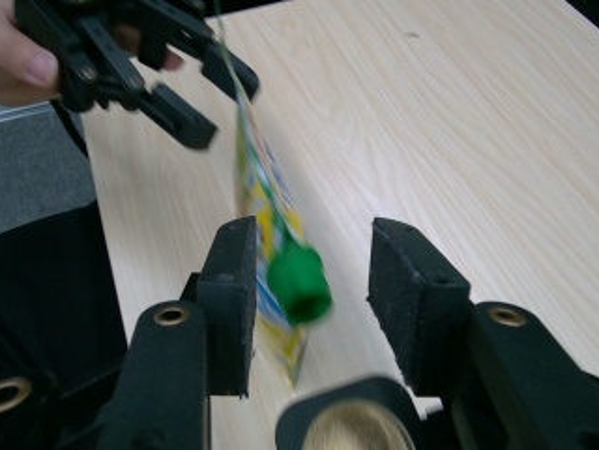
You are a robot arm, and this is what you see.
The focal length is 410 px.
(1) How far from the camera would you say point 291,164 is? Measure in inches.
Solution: 15.1 in.
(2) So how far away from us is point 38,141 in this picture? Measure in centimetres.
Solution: 119.6 cm.
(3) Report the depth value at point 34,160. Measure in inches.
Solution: 45.9 in.
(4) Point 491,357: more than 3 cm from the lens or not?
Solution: Yes.
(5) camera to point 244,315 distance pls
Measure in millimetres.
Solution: 75 mm.
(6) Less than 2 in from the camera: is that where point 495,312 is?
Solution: No.
